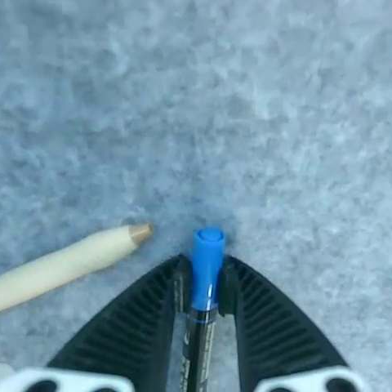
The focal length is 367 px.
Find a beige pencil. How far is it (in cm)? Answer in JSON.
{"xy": [56, 270], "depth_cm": 11.3}
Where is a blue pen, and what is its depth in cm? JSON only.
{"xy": [208, 254], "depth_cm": 10.9}
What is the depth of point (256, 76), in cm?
9.2
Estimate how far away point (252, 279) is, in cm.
10.9
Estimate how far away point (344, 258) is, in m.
0.121
